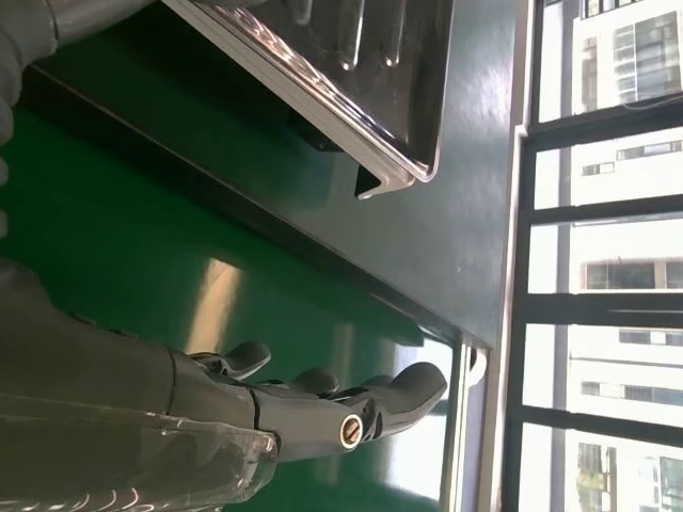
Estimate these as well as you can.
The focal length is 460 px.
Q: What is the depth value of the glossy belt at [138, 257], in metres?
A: 0.26 m.
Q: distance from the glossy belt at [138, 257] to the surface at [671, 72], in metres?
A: 3.08 m.
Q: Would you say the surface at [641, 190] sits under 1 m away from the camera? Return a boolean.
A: False
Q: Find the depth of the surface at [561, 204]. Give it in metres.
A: 2.58 m.
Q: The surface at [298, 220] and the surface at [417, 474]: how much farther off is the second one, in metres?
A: 0.21 m.
